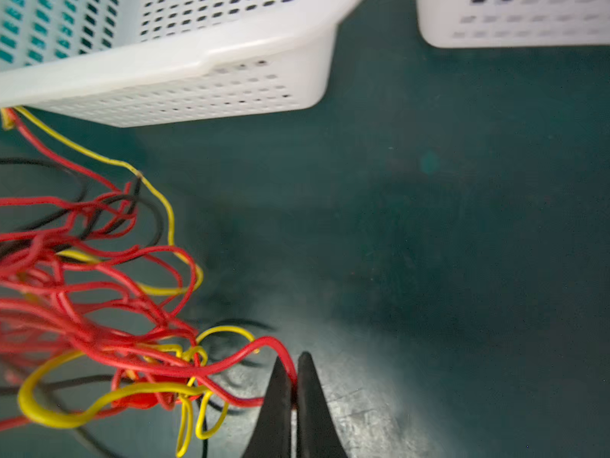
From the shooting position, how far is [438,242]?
0.532 ft

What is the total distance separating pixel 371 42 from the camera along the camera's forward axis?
18.6 cm

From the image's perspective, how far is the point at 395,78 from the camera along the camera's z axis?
0.180 meters

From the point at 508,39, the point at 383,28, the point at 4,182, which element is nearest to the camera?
the point at 508,39

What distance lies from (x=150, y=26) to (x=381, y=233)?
27.9 cm

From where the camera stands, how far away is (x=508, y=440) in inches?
5.63

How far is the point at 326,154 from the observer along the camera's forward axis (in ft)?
0.607

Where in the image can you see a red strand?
[273,344]

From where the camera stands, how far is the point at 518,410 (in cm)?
14.4

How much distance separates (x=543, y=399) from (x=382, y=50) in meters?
0.219

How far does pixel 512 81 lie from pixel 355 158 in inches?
4.09

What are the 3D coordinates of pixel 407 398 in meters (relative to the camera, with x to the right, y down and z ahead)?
(0.059, 0.092, 0.156)

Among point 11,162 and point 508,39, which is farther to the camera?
point 11,162

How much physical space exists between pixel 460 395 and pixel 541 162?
0.134m

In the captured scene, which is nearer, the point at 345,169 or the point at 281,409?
the point at 281,409

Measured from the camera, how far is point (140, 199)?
208 millimetres

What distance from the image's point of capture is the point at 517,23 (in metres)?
0.131

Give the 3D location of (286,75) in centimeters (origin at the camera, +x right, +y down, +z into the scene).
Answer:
(-1.0, -7.6, 13.3)
